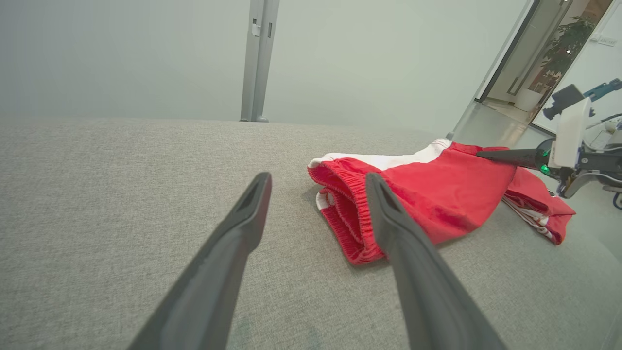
Measured point to point, the pale wall at <121, 49> and the point at <498, 226> are 78.3 centimeters apart.
Measured in 3D, the distance from the grey metal post at <258, 59> to the potted plant at <564, 45> is 432.1 centimeters.
The camera is separated from the point at <498, 226> by 32.2 centimeters.
